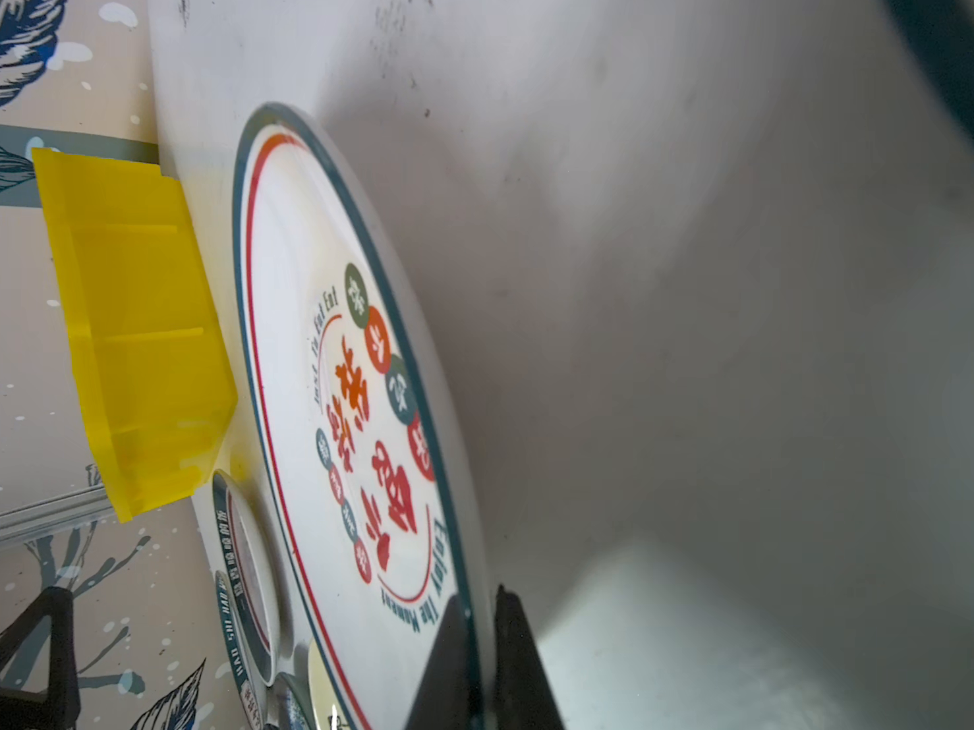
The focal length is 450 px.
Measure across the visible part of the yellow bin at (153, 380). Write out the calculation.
Real size ≈ 35.2 cm
Edges: (100, 159), (181, 497)
Apparent size = sqrt((181 - 100)^2 + (497 - 159)^2) = 348 px
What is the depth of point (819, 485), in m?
0.068
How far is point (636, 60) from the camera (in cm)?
7.8
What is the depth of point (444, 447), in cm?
7.1
